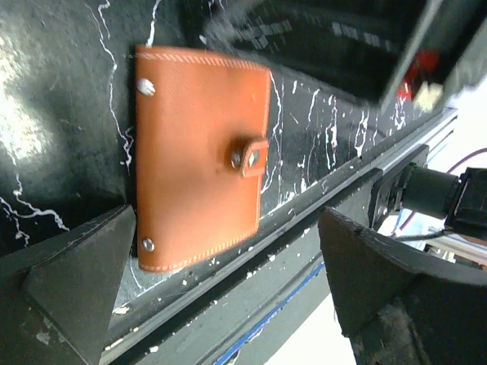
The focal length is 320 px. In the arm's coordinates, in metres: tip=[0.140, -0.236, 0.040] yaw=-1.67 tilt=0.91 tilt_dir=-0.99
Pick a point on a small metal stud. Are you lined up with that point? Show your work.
Small metal stud: pixel (146, 87)
Spot straight below the gripper: (197, 201)
Offset right in the image ≈ -0.022 m
Offset up in the image ≈ 0.057 m
Image right, in the arm's axes = (cos(yaw), sin(yaw)) = (cos(-1.67), sin(-1.67)) = (-0.099, -0.995)
Image up, in the arm's axes = (-sin(yaw), cos(yaw)) = (0.995, -0.099)
Move = offset right * image right + offset up * image up = -0.022 * (-0.099, -0.995) + 0.057 * (0.995, -0.099) = (0.059, 0.016) m
New position = tip + move = (0.140, -0.236) + (0.059, 0.016) = (0.199, -0.220) m
Length of the move = sqrt(0.059^2 + 0.016^2) = 0.061 m
Lined up (within 0.02 m)? 0.061 >= 0.02, so no
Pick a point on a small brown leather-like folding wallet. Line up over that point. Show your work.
Small brown leather-like folding wallet: pixel (203, 100)
Spot straight below the gripper: (197, 201)
Offset right in the image ≈ 0.004 m
Offset up in the image ≈ 0.051 m
Image right, in the arm's axes = (cos(yaw), sin(yaw)) = (cos(-1.67), sin(-1.67)) = (-0.099, -0.995)
Image up, in the arm's axes = (-sin(yaw), cos(yaw)) = (0.995, -0.099)
Move = offset right * image right + offset up * image up = 0.004 * (-0.099, -0.995) + 0.051 * (0.995, -0.099) = (0.050, -0.009) m
New position = tip + move = (0.140, -0.236) + (0.050, -0.009) = (0.190, -0.245) m
Length of the move = sqrt(0.050^2 + (-0.009)^2) = 0.051 m
Lined up to begin with (within 0.02 m)? 0.051 >= 0.02, so no
